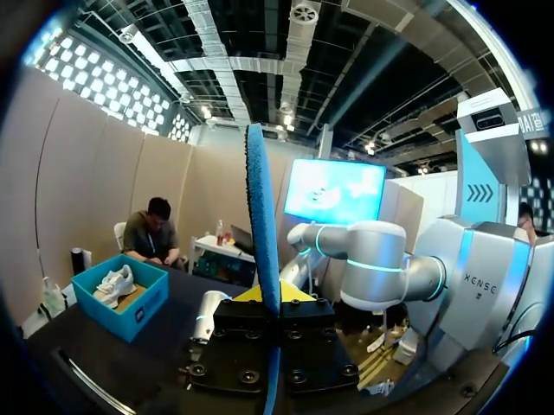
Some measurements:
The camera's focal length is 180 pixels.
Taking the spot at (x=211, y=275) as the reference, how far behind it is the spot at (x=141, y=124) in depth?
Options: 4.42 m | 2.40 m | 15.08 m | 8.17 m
2.40 m
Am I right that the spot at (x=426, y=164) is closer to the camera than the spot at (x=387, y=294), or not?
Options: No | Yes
No
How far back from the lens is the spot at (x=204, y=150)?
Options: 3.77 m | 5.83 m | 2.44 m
2.44 m
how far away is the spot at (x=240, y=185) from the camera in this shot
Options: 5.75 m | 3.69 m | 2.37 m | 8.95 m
2.37 m
